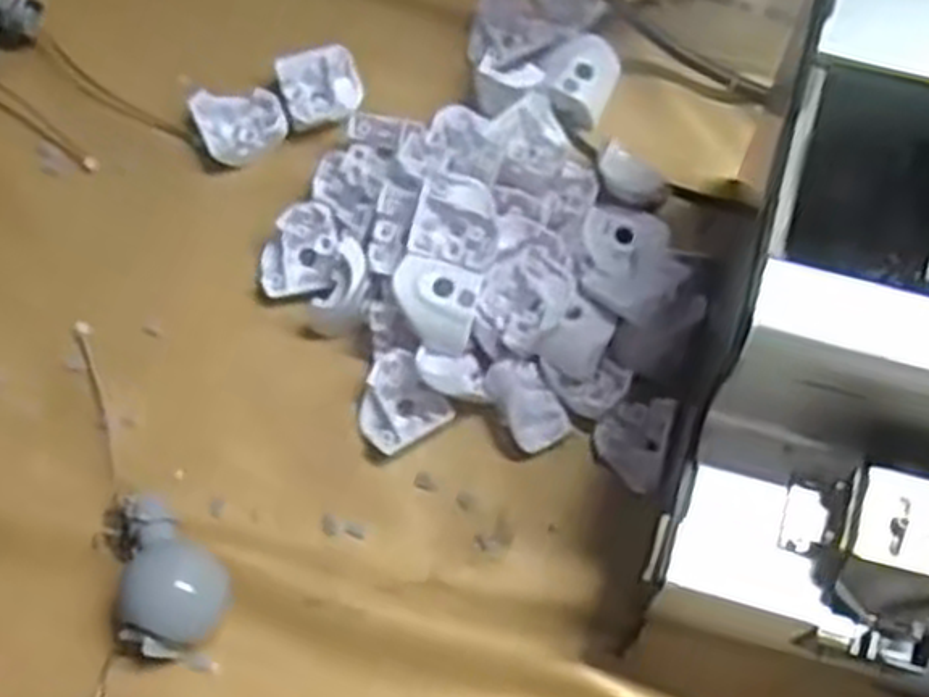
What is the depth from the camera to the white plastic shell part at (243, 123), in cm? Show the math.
Edge pixels: (193, 125), (289, 125)
Actual size across the line of sight ≈ 3.8 cm
Size in the image = 289 - 193 = 96 px
Focal length ≈ 1180 px
Depth = focal length * actual size / size in the image = 1180 * 3.8 / 96 = 46.7 cm
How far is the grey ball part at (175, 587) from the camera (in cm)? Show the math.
Edge pixels: (152, 493), (152, 661)
Actual size across the line of sight ≈ 5.7 cm
Size in the image = 661 - 493 = 168 px
Depth = focal length * actual size / size in the image = 1180 * 5.7 / 168 = 40.0 cm
